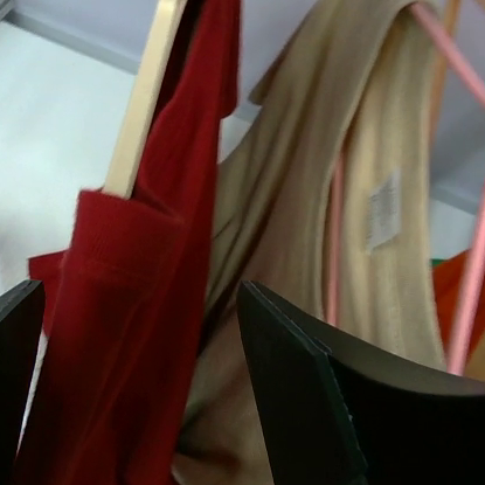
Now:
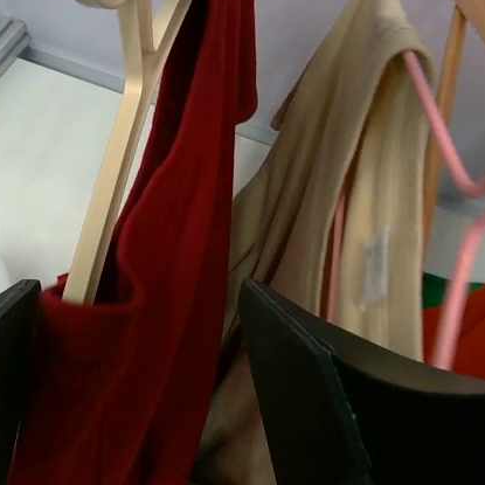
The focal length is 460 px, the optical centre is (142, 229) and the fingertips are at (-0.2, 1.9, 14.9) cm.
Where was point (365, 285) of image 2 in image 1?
[372, 229]
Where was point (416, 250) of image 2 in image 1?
[422, 193]
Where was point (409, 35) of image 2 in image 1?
out of view
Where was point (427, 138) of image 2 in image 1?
[430, 91]
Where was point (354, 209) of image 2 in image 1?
[357, 161]
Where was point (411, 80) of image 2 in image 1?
[419, 30]
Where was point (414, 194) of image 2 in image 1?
[418, 142]
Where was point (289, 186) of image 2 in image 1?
[274, 156]
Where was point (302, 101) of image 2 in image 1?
[288, 72]
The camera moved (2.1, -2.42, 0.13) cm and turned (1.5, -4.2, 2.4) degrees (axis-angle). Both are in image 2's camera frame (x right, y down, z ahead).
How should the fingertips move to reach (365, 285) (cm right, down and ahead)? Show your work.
Same point in image 1: (372, 229)
Lens distortion: small
Without the rotation = (372, 229) rotated by (-1.5, 4.2, -2.4) degrees = (416, 231)
Parallax in y = 231 − 285 = -54 px
Pixels from centre = 231 − 229 = 2 px
Depth = (focal length × move down − pixels from centre × move ahead) / parallax = (460 × (-2.42) − 2 × 0.13) / (-54) = (-1113.2 − 0.26) / (-54) = -1113.46 / (-54) = 20.6 cm
Right of the camera = (x − centre x) × depth / focal length = (365 − 142) × 20.6 / 460 = 10.0 cm
Down from the camera = (y − centre y) × depth / focal length = (285 − 229) × 20.6 / 460 = 2.5 cm
From the fingertips = (right, down, depth) − fingertips = (10.0, 2.5, 20.6) − (-0.2, 1.9, 14.9) = (10.2, 0.6, 5.7) cm
Would the fingertips close on that exact spot? no
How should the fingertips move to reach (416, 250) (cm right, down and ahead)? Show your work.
Same point in image 1: (422, 193)
Lens distortion: small
Without the rotation = (422, 193) rotated by (-1.5, 4.2, -2.4) degrees = (468, 191)
Parallax in y = 191 − 250 = -59 px
Pixels from centre = 191 − 229 = -38 px
Depth = (focal length × move down − pixels from centre × move ahead) / parallax = (460 × (-2.42) − (-38) × 0.13) / (-59) = (-1113.2 − (-4.94)) / (-59) = -1108.26 / (-59) = 18.8 cm
Right of the camera = (x − centre x) × depth / focal length = (416 − 142) × 18.8 / 460 = 11.2 cm
Down from the camera = (y − centre y) × depth / focal length = (250 − 229) × 18.8 / 460 = 0.9 cm
From the fingertips = (right, down, depth) − fingertips = (11.2, 0.9, 18.8) − (-0.2, 1.9, 14.9) = (11.4, -1.0, 3.9) cm
Would the fingertips close on that exact spot? no
